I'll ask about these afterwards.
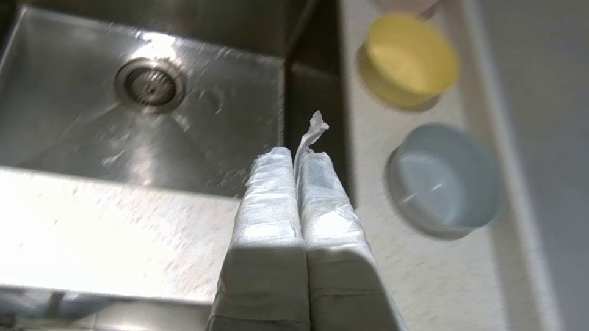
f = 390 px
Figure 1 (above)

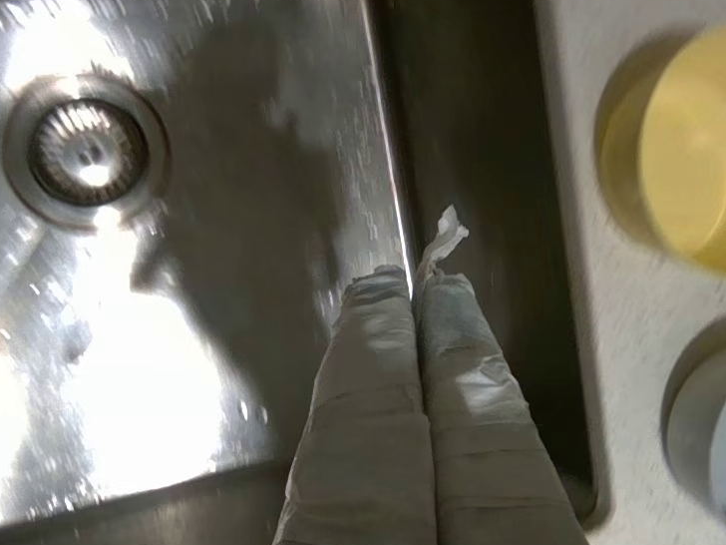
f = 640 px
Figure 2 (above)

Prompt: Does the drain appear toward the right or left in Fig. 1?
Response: left

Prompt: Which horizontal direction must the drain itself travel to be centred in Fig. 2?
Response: right

